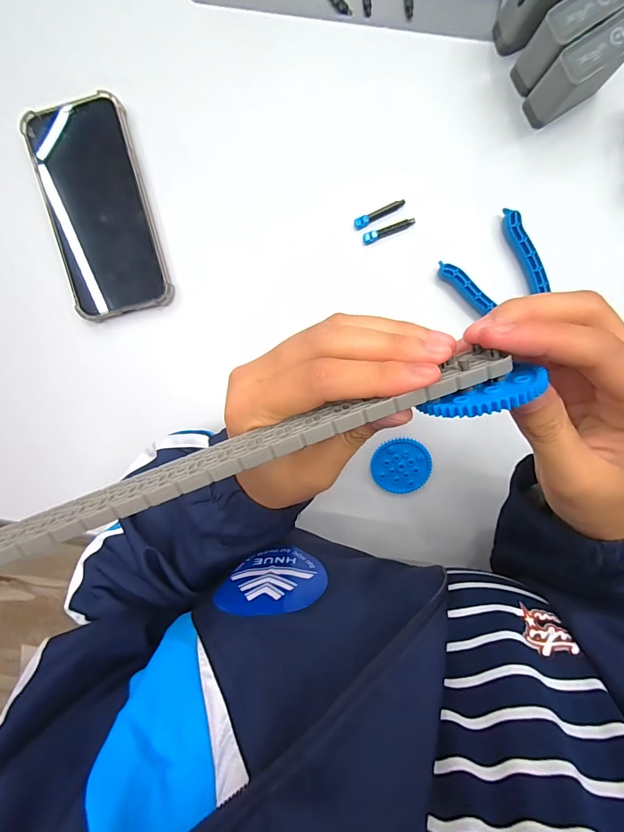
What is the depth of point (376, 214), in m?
0.313
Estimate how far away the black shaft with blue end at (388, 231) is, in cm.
31.9
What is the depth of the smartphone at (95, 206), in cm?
31.2
